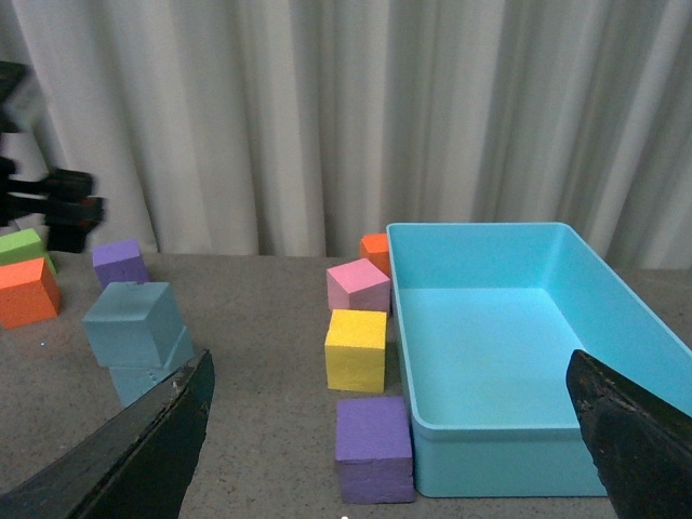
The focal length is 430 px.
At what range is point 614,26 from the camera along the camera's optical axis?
55.2 cm

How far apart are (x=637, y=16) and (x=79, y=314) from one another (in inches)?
32.99

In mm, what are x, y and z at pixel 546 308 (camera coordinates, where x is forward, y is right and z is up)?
(573, 267, -59)

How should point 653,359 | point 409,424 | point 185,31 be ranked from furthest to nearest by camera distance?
point 185,31 → point 653,359 → point 409,424

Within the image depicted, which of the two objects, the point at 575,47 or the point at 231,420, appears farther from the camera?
the point at 575,47

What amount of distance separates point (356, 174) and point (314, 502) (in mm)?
469

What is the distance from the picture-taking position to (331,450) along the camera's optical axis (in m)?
0.396

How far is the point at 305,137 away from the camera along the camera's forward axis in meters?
0.612

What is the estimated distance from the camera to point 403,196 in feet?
2.312

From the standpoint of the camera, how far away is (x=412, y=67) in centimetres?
60.9

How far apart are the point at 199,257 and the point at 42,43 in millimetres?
349

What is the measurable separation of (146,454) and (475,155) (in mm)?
617

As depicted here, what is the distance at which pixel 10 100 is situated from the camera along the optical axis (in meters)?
0.256

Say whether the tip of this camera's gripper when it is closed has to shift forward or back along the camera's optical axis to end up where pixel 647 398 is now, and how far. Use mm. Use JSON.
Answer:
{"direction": "back", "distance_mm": 20}

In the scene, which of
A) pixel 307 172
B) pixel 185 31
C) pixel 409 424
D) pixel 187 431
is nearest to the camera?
pixel 187 431

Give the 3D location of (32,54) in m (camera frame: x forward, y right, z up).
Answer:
(0.551, -0.405, 0.272)

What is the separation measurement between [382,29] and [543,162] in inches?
11.90

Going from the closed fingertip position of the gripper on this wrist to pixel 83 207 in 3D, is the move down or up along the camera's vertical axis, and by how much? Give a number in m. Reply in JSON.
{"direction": "up", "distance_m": 0.064}

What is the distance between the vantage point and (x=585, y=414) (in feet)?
0.303

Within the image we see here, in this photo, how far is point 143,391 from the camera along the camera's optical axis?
0.427 meters

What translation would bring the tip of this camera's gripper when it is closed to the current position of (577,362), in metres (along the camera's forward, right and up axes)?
(-0.004, 0.044, 0.000)

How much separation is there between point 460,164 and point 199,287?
427 millimetres

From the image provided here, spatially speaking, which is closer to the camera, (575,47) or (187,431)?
(187,431)

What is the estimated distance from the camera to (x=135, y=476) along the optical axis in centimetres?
6.9

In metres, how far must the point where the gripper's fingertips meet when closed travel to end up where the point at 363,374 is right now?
0.354

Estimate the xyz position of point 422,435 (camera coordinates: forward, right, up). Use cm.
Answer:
(31.1, 5.5, -12.3)

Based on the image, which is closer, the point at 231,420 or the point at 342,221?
the point at 231,420
